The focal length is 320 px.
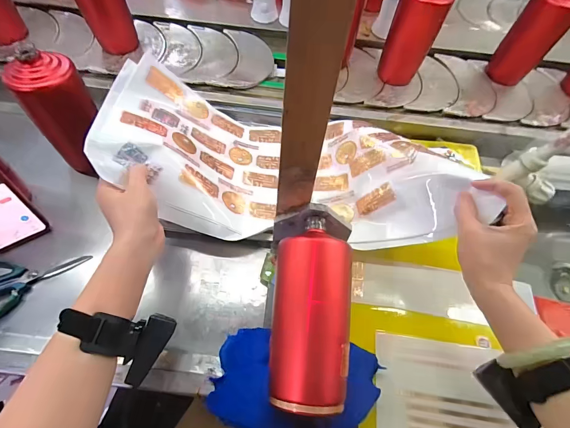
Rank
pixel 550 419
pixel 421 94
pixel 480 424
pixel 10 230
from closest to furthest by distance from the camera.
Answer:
pixel 550 419, pixel 480 424, pixel 10 230, pixel 421 94

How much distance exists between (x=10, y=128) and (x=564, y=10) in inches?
41.06

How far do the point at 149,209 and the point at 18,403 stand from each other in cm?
20.3

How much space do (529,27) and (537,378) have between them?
0.61m

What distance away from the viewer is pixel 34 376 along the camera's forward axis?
27.7 centimetres

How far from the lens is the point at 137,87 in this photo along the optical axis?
1.553 feet

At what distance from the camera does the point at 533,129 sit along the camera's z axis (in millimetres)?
621

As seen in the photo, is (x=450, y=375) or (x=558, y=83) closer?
(x=450, y=375)

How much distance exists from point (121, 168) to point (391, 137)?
39.0cm

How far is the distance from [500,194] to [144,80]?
1.679 ft

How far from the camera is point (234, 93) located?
0.62 metres

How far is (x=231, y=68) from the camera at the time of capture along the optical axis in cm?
64.8

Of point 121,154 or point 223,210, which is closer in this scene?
point 121,154

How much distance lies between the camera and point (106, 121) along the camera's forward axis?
0.41 meters

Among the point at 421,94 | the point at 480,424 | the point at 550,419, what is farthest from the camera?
the point at 421,94

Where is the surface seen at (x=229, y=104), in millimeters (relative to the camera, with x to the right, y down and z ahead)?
(-102, -201, 585)

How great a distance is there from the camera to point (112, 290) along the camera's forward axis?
1.059 feet

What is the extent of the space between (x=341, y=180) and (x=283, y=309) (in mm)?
258

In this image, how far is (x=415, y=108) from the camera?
0.64 m

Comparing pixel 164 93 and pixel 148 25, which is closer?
pixel 164 93

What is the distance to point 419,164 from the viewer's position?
0.45 metres

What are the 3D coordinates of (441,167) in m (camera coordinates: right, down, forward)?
(0.213, -0.064, 0.435)

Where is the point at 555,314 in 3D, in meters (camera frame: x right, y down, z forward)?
(0.381, 0.141, 0.450)
